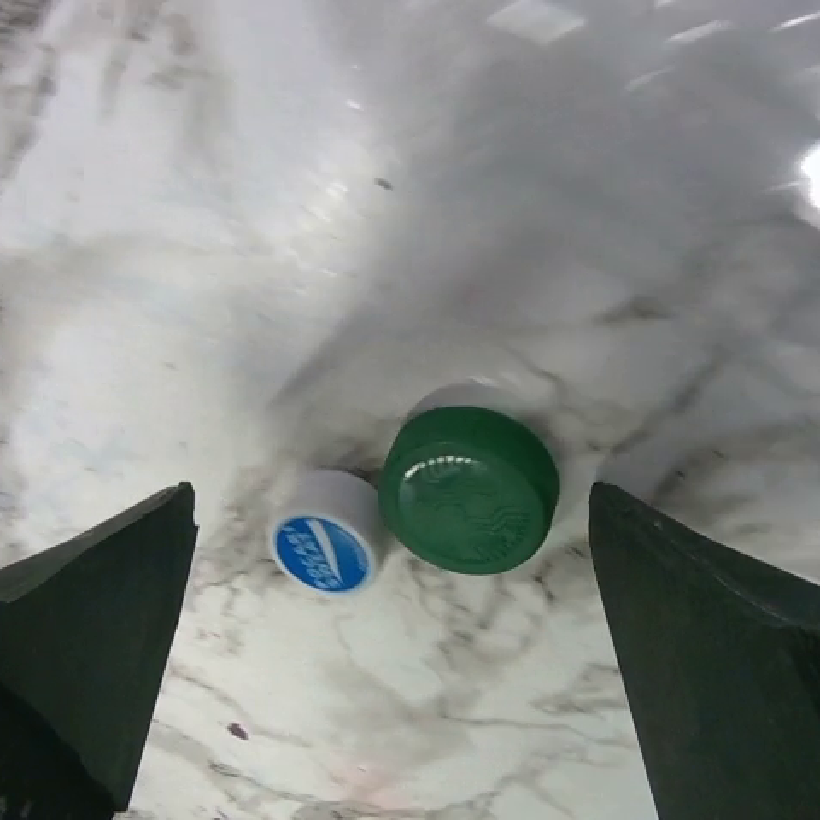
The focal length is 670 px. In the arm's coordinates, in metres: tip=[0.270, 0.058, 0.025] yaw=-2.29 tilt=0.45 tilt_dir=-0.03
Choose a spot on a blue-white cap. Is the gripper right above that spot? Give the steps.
Blue-white cap: at (330, 542)
Spot straight below the gripper: (390, 502)
Gap right in the picture ≈ -0.016 m
Gap up in the picture ≈ -0.015 m
Picture right, in the arm's axes = (cos(yaw), sin(yaw)) = (cos(-2.29), sin(-2.29)) = (-0.659, -0.752)
Picture up, in the arm's axes = (-sin(yaw), cos(yaw)) = (0.752, -0.659)
Move = gap right × picture right + gap up × picture up = -0.016 × (-0.659, -0.752) + (-0.015) × (0.752, -0.659) = (-0.001, 0.022) m
Goal = tip + move = (0.270, 0.058) + (-0.001, 0.022) = (0.269, 0.080) m
Length of the move = √((-0.001)² + 0.022²) = 0.022 m
Lined up (within 0.02 m)? 0.022 ≥ 0.02, so no
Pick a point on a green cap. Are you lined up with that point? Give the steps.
Green cap: at (470, 479)
Spot straight below the gripper: (390, 502)
Gap right in the picture ≈ 0.018 m
Gap up in the picture ≈ 0.009 m
Picture right, in the arm's axes = (cos(yaw), sin(yaw)) = (cos(-2.29), sin(-2.29)) = (-0.659, -0.752)
Picture up, in the arm's axes = (-sin(yaw), cos(yaw)) = (0.752, -0.659)
Move = gap right × picture right + gap up × picture up = 0.018 × (-0.659, -0.752) + 0.009 × (0.752, -0.659) = (-0.005, -0.019) m
Goal = tip + move = (0.270, 0.058) + (-0.005, -0.019) = (0.265, 0.039) m
Length of the move = √((-0.005)² + (-0.019)²) = 0.01965 m
Lined up (within 0.02 m)? 0.01965 < 0.02, so yes
